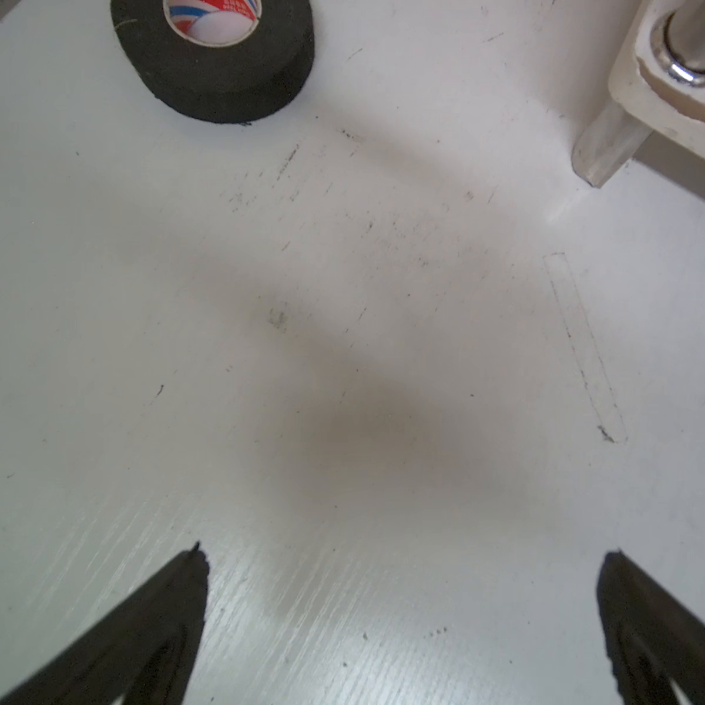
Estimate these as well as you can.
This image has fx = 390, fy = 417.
Q: what sideways move puts the gripper in line with the black tape roll? (Unit: centimeters)
A: 8.5 cm left.
Q: how far in front of the tool tip is the black tape roll, along the approach
(Unit: centimeters)
A: 14.9 cm.
